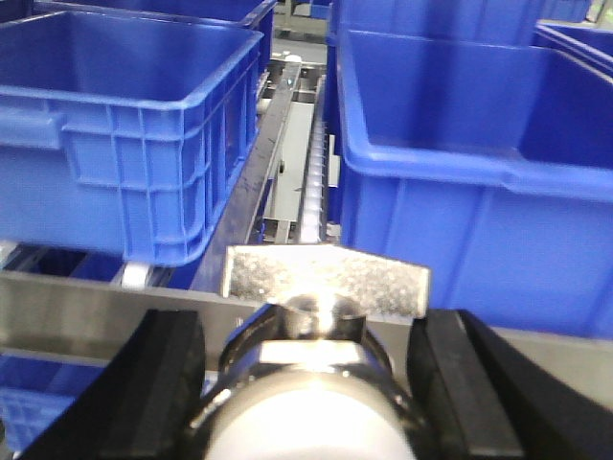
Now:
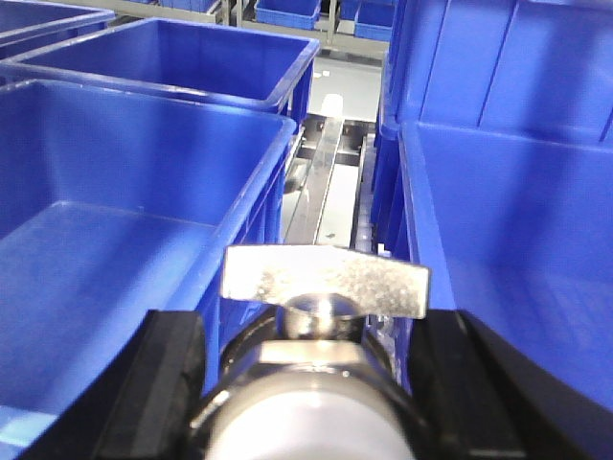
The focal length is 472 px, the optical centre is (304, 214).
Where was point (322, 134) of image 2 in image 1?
[283, 74]
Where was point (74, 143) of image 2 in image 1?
[96, 61]
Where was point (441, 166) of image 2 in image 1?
[369, 65]
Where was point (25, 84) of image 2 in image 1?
[60, 14]
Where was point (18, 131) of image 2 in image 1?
[57, 49]
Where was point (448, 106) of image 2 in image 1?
[371, 21]
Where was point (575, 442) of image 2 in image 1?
on the gripper
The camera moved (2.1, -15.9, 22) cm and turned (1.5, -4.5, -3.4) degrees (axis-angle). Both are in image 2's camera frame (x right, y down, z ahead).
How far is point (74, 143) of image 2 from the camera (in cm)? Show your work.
Same point in image 1: (96, 61)
Lens distortion: small
With the camera's turn undone = (96, 61) rotated by (-1.5, 4.5, 3.4) degrees = (149, 68)
Parallax in x = 149 - 74 = 75 px
Pixels from centre = 149 - 304 = -155 px
Depth = (focal length × move right - pixels from centre × move ahead) / parallax = (472 × 2.1 - (-155) × 22) / 75 = (991.2 - (-3410)) / 75 = 4401.2 / 75 = 58.7 cm
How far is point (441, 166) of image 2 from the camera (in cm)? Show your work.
Same point in image 1: (369, 65)
Lens distortion: small
With the camera's turn undone = (369, 65) rotated by (-1.5, 4.5, 3.4) degrees = (415, 82)
Parallax in y = 82 - 166 = -84 px
Pixels from centre = 82 - 214 = -132 px
Depth = (focal length × move down - pixels from centre × move ahead) / parallax = (472 × (-15.9) - (-132) × 22) / (-84) = (-7504.8 - (-2904)) / (-84) = -4600.8 / (-84) = 54.8 cm
